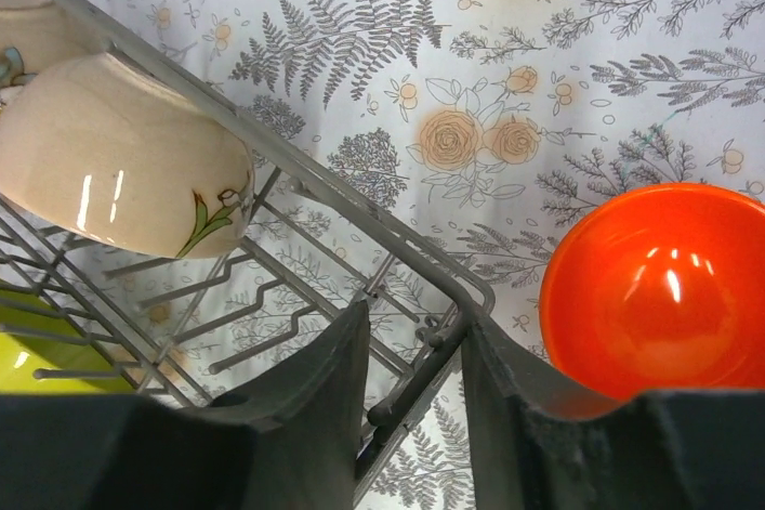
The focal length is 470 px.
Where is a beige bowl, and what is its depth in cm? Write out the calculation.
Location: (104, 153)
Opposite edges: (87, 236), (168, 89)
Size in the image = sqrt((168 - 87)^2 + (236 - 89)^2) = 168 px
Physical size ≈ 5.9 cm
Depth = focal length * physical size / size in the image = 470 * 5.9 / 168 = 16.5 cm
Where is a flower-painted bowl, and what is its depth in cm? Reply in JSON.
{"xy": [18, 36], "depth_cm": 21.2}
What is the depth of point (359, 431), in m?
0.12
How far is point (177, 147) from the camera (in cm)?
16.9
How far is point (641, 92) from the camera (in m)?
0.27
